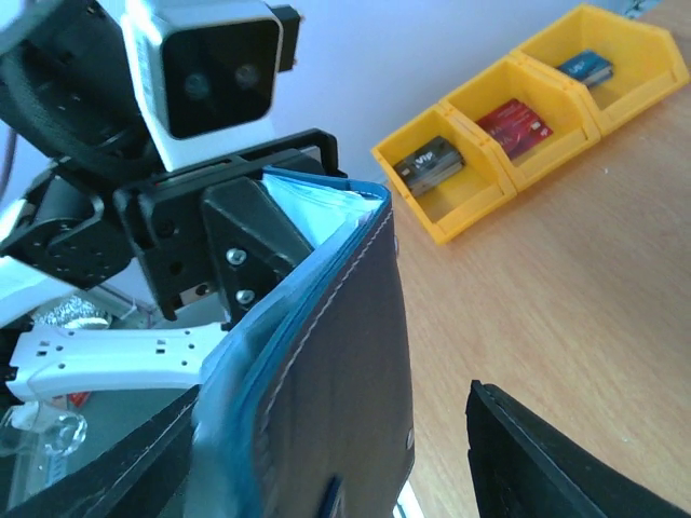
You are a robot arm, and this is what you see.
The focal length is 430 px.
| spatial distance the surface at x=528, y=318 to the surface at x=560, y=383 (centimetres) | 7.7 |
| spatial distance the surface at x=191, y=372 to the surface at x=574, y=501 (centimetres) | 40.7 |
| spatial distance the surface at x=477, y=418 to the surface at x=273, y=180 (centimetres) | 10.6 |
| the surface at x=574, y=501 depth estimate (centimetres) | 5.3 |
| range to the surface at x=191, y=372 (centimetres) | 41.1 |
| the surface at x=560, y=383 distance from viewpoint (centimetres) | 42.5 |
